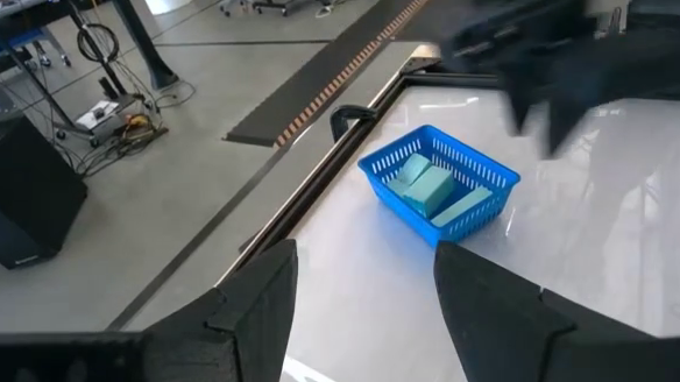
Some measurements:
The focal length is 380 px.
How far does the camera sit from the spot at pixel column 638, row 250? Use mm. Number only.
363

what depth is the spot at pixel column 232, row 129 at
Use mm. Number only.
2539

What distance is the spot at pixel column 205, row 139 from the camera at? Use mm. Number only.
2536

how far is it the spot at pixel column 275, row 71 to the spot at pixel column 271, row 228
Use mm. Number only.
2824

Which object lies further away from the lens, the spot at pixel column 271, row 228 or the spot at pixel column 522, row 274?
spot at pixel column 271, row 228

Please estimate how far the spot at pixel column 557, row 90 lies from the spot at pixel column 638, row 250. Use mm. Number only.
240

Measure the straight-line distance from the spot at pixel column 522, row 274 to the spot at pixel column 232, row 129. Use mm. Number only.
2401

